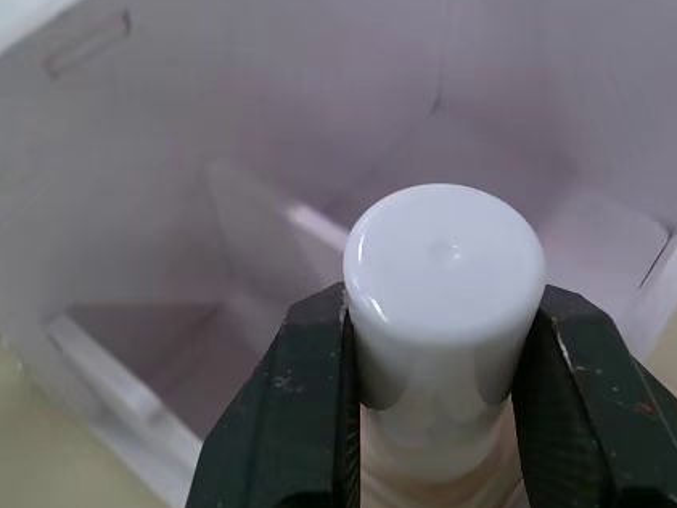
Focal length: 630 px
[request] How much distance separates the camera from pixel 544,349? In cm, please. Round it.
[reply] 8 cm
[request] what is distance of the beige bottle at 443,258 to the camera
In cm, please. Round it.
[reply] 8 cm
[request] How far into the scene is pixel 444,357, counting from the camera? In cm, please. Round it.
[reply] 7 cm
